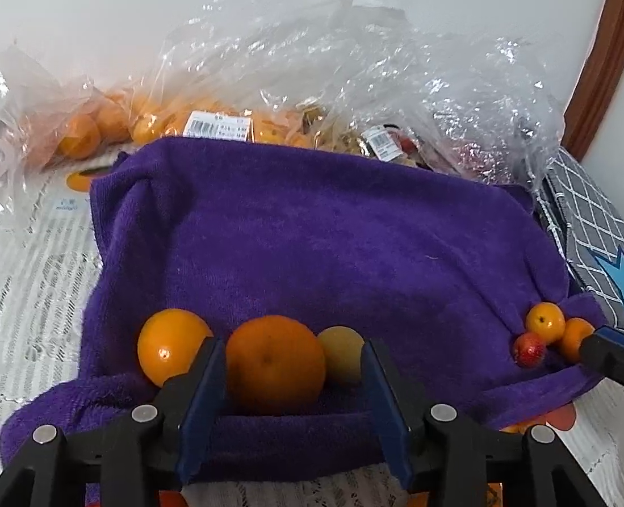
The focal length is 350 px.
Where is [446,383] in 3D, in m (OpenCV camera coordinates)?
(0.075, 0.071, 0.173)

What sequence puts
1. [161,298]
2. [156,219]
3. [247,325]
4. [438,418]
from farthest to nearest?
[156,219] → [161,298] → [247,325] → [438,418]

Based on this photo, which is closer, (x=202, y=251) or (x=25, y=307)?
(x=25, y=307)

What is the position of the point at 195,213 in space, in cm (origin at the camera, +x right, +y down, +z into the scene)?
(-7.9, -2.7, 22.7)

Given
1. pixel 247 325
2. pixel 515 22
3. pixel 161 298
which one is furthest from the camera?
pixel 515 22

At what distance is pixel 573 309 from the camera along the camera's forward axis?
22.2 cm

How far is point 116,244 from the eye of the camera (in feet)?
0.48

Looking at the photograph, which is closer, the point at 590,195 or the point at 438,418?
the point at 438,418

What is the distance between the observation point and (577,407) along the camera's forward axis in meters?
0.18

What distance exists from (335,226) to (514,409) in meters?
0.17

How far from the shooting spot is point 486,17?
365mm

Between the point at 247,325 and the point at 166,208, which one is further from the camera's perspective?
the point at 166,208

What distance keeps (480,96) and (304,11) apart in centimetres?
21.1

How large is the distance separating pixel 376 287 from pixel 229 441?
13.9 cm

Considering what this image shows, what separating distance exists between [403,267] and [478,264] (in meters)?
0.08

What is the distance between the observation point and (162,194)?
0.20 metres

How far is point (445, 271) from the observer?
24.5 centimetres

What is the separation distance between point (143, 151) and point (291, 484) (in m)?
0.21

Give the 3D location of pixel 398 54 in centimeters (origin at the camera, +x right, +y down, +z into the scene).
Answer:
(9.8, -21.9, 33.4)

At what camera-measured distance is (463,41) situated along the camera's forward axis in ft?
0.91

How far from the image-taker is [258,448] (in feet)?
0.34

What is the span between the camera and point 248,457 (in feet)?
0.34

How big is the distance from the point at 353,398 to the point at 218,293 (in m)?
0.09
